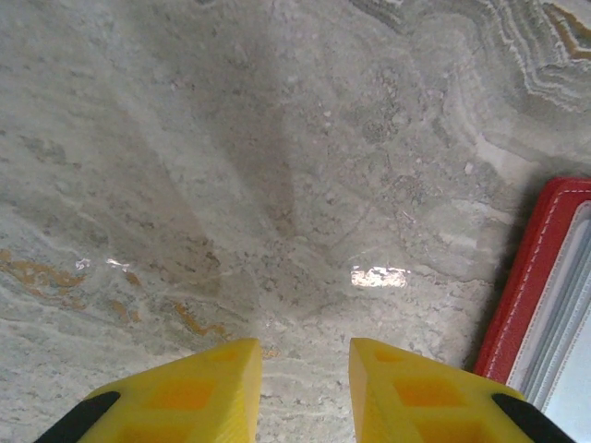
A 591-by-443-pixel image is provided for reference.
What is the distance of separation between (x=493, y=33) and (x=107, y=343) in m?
0.119

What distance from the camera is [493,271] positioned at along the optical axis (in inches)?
4.30

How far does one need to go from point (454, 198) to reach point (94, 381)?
0.352ft

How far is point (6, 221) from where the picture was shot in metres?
0.076

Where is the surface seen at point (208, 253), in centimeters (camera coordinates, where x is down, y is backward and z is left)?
(0.8, -8.8, 2.2)

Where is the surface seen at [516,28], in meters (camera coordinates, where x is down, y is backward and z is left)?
(-0.044, -0.082, -0.050)

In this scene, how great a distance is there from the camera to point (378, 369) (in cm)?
7.1

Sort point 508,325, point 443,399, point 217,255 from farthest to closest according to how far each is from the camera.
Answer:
point 508,325 → point 217,255 → point 443,399

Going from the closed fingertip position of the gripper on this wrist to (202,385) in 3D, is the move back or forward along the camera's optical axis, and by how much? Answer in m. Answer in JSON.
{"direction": "back", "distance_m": 0.023}

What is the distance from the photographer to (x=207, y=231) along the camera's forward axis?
86 millimetres

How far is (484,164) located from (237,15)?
70 mm

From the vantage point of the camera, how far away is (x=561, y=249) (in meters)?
0.102

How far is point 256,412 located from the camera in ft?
0.285

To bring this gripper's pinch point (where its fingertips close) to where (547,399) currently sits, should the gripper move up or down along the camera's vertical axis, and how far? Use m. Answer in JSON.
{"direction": "down", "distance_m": 0.026}

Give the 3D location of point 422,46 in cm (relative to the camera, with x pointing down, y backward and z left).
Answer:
(-3.9, -7.9, -2.7)

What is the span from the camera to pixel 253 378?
8.1cm

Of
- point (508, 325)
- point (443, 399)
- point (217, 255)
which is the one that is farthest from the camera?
point (508, 325)

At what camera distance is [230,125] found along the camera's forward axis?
0.078 m

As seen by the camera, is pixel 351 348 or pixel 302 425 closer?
pixel 351 348

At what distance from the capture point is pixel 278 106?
78 mm

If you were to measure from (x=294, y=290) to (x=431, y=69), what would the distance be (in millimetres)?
63

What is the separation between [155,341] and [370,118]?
78 mm

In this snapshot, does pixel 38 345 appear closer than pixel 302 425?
Yes

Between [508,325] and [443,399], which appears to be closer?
[443,399]

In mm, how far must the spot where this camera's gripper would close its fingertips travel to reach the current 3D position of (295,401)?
29

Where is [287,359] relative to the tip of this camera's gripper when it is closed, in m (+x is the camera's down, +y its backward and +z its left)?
(0.005, -0.013, 0.005)

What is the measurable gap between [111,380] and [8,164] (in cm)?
6.0
